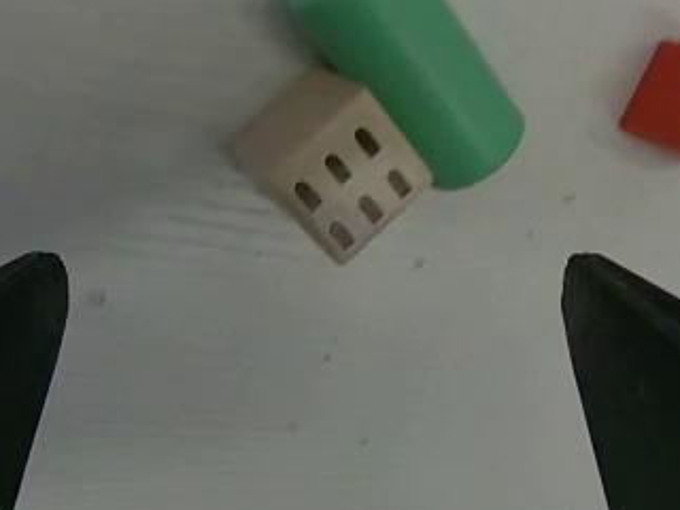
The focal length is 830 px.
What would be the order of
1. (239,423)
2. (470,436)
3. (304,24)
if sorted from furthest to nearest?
(470,436) > (239,423) > (304,24)

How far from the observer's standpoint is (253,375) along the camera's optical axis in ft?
0.724

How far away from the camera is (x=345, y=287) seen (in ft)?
0.727

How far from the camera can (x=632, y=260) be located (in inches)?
10.23

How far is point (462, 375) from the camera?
0.249 meters

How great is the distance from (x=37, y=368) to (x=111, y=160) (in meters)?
0.059

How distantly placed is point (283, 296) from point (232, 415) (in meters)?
0.035

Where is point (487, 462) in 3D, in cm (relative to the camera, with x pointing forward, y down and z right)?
(26.7, 6.5, 4.7)

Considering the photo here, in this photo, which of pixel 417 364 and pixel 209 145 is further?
pixel 417 364

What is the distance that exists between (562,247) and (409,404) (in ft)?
0.212

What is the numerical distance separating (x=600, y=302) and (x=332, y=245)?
6.9 cm

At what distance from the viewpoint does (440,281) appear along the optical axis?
0.765ft

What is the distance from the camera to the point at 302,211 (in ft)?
0.581

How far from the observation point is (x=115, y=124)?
0.182m

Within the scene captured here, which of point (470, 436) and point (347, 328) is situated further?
point (470, 436)

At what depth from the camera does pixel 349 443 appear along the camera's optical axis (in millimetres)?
242

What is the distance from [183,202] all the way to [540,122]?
3.96 inches

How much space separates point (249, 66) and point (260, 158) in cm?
2.5

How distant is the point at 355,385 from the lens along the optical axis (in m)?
0.235

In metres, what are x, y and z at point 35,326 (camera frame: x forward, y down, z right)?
(0.140, 0.012, -0.051)

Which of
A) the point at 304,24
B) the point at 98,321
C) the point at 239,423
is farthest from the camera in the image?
the point at 239,423

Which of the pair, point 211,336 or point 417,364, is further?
point 417,364

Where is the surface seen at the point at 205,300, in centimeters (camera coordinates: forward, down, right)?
(20.7, 1.1, -3.3)
